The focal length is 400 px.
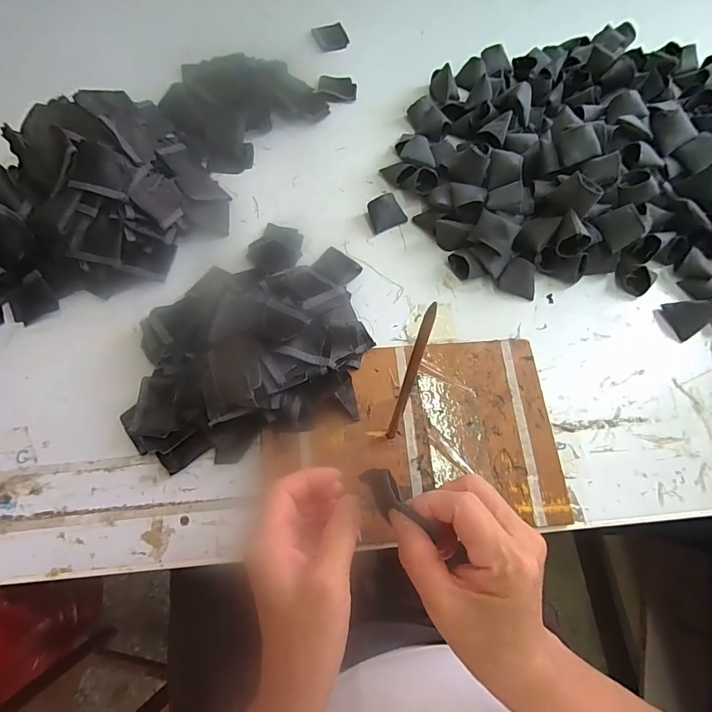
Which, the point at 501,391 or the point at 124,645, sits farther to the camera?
the point at 124,645

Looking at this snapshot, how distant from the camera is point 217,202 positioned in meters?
0.470

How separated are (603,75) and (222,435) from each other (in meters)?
0.638

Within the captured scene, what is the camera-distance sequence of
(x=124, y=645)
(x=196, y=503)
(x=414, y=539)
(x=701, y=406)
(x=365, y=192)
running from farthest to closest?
(x=124, y=645) > (x=365, y=192) > (x=701, y=406) > (x=196, y=503) > (x=414, y=539)

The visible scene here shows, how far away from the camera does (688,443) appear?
390mm

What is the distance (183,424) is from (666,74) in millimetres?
757

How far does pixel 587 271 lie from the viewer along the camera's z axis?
0.457 m

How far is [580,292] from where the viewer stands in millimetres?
451

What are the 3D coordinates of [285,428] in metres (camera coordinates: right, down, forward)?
(-0.066, 0.067, 0.374)

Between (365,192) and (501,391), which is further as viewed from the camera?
(365,192)

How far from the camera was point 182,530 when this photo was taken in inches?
13.95

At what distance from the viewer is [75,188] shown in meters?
0.393

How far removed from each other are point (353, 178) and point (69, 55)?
0.522 meters

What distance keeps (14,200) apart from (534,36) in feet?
2.395

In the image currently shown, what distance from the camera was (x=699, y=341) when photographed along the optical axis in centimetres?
43.6

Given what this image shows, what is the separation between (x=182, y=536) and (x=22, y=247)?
12.61 inches

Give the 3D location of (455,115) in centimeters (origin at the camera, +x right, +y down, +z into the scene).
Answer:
(13.2, -31.8, 53.2)

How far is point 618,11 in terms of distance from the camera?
64.9cm

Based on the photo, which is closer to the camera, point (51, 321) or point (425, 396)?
point (425, 396)

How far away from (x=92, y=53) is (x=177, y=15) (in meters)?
0.147

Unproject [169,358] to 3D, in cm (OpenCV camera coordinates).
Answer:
(-18.1, 0.3, 38.8)

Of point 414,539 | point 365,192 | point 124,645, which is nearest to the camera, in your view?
point 414,539

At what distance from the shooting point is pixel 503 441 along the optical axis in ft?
1.237
